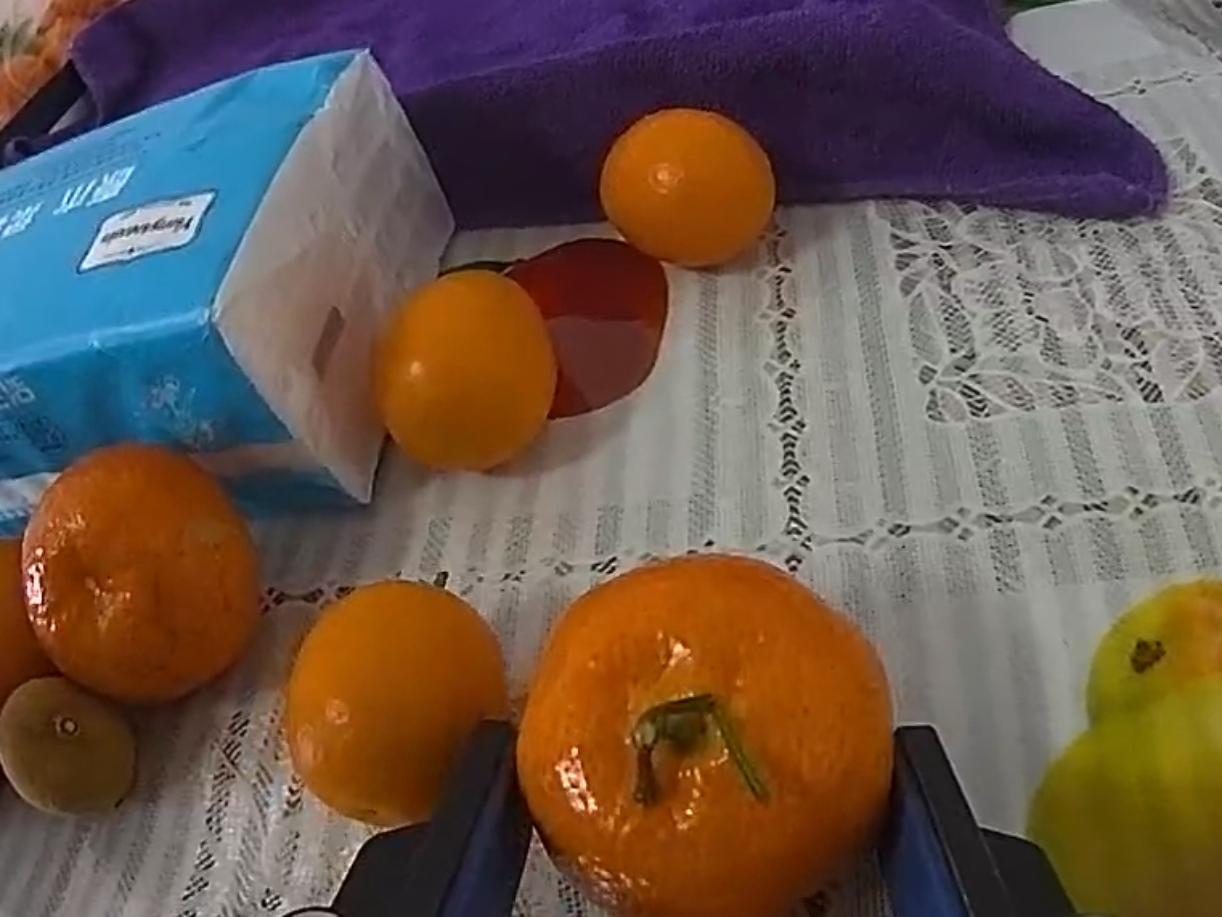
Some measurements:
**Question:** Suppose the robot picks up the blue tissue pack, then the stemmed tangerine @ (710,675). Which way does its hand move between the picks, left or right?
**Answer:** right

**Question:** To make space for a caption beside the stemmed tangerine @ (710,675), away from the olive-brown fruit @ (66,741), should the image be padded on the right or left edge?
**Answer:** right

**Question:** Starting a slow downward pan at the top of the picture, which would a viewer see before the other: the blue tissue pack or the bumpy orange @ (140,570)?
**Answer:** the blue tissue pack

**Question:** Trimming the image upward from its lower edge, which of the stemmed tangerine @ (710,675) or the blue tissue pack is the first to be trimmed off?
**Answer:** the stemmed tangerine

